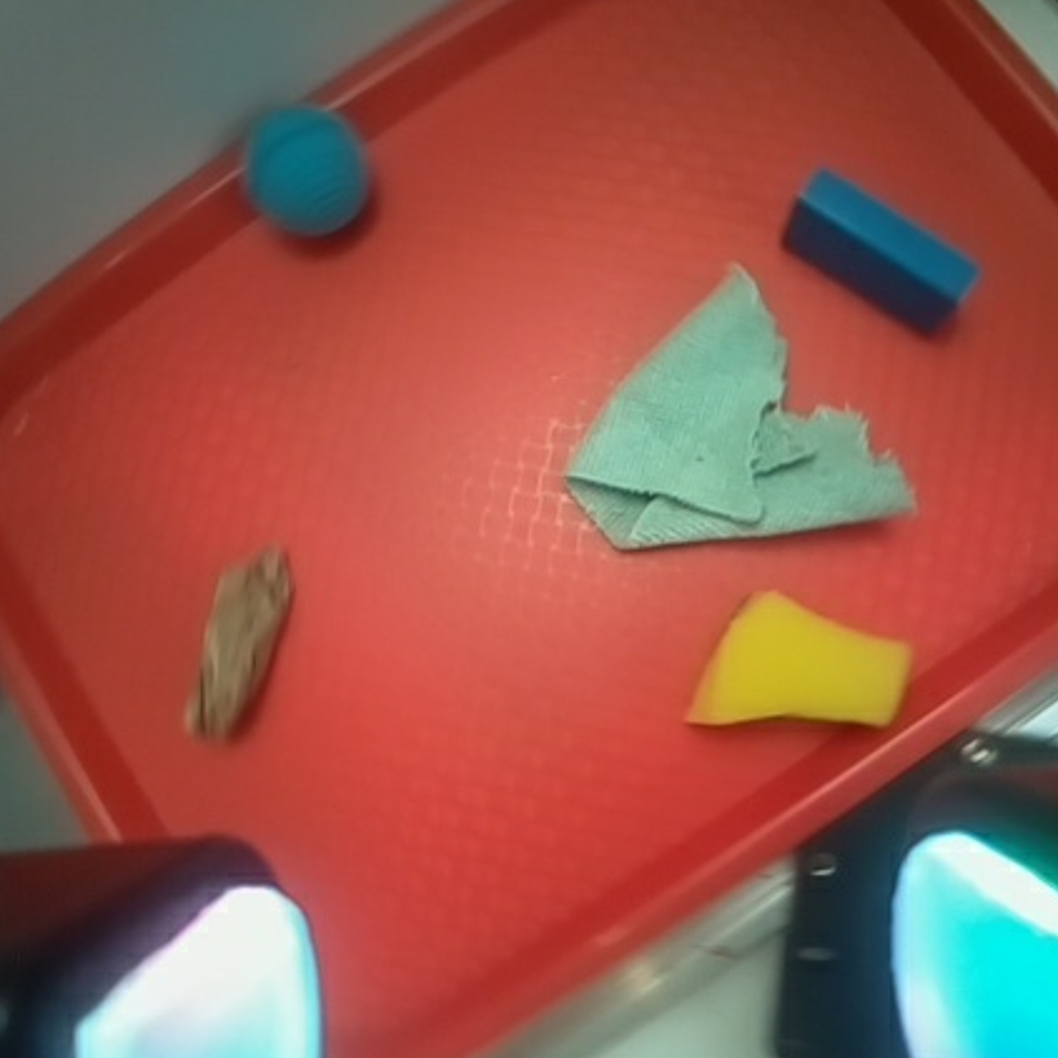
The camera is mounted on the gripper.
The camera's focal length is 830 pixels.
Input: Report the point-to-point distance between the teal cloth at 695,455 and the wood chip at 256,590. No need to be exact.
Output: approx. 15cm
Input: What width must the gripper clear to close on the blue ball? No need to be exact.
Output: approx. 4cm
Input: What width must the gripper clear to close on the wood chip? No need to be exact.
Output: approx. 2cm
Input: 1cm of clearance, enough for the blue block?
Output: no
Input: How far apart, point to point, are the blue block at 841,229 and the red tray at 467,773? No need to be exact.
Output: approx. 21cm
